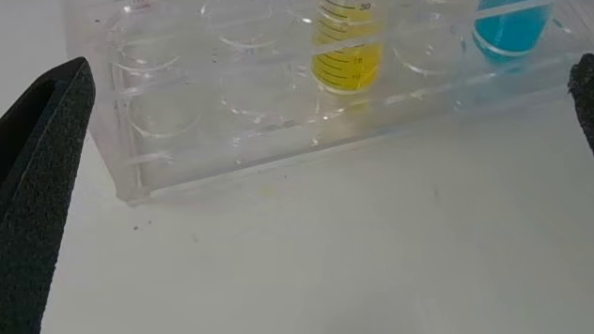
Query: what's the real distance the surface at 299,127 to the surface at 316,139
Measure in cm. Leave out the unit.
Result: 1.0
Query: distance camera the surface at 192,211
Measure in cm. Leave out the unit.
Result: 25.7
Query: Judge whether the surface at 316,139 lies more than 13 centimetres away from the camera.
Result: Yes.
